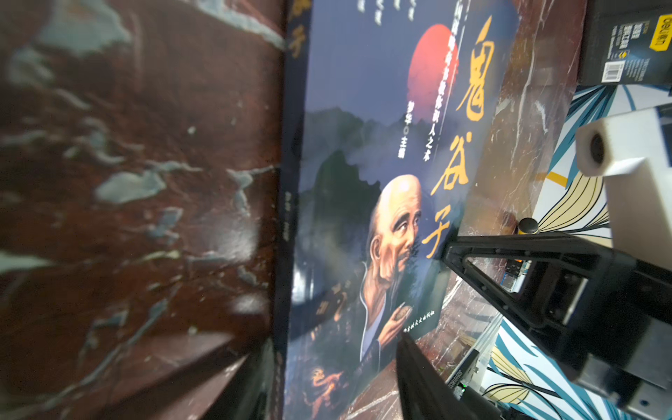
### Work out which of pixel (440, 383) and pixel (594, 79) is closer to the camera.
pixel (440, 383)

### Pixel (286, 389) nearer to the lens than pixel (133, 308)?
No

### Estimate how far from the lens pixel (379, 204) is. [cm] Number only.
10.4

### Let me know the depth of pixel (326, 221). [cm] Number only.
8.7

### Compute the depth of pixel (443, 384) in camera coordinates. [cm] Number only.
6.8

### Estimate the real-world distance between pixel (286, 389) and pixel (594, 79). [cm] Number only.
58.2

